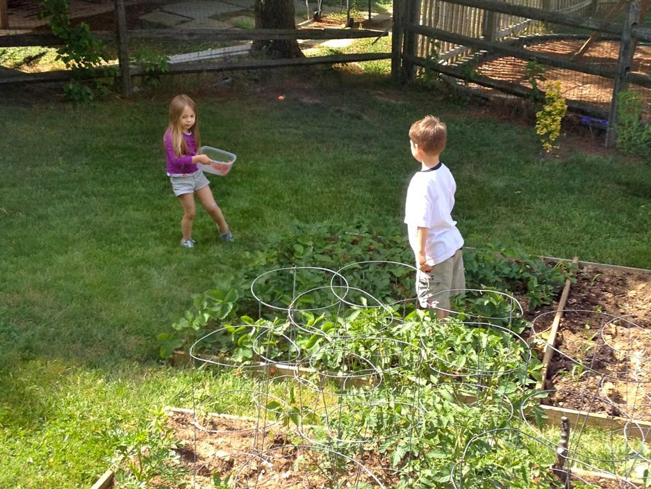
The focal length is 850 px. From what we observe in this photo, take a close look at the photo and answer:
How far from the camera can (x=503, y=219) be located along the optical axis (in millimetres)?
6768

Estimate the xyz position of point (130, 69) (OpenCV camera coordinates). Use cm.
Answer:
(-221, -198, 963)

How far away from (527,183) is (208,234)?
118 inches

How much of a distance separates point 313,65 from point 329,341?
734cm

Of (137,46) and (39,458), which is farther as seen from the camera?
(137,46)

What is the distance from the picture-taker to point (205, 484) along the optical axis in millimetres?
3671

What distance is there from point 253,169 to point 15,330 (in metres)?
3.21

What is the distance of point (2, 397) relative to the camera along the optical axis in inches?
171

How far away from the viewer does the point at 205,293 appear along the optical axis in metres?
4.96

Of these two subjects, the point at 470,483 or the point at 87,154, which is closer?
the point at 470,483

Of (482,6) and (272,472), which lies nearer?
(272,472)

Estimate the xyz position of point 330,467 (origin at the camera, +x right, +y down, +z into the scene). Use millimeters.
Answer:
(21, 930, 3555)

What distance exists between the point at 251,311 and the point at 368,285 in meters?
0.72

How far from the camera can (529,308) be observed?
5.16m

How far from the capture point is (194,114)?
19.5 feet

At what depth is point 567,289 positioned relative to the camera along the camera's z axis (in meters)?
5.32

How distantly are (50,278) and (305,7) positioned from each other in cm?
1136

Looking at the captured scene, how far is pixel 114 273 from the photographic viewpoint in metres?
5.66

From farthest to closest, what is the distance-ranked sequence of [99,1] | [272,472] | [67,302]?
[99,1] > [67,302] > [272,472]

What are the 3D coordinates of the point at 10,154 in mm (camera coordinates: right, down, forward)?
(-2892, -824, 7847)

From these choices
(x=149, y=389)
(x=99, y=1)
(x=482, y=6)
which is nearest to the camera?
(x=149, y=389)

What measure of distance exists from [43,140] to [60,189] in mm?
1415

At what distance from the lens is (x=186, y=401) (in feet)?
14.2
